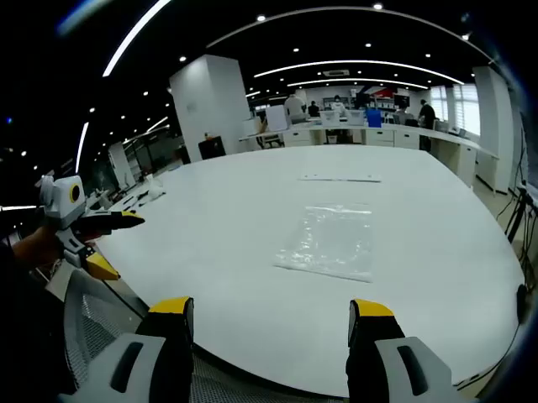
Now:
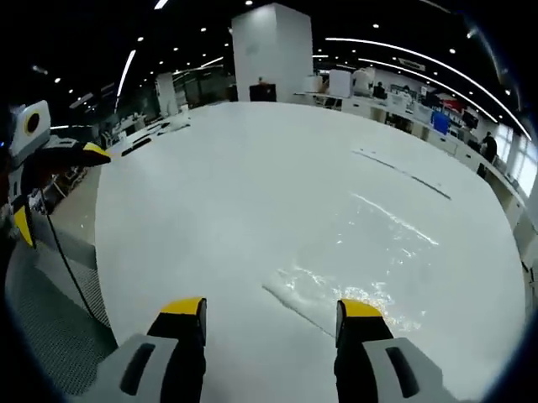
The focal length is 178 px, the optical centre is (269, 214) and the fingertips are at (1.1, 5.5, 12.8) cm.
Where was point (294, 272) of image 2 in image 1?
[278, 260]
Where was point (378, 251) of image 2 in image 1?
[331, 238]
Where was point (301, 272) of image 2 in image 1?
[282, 259]
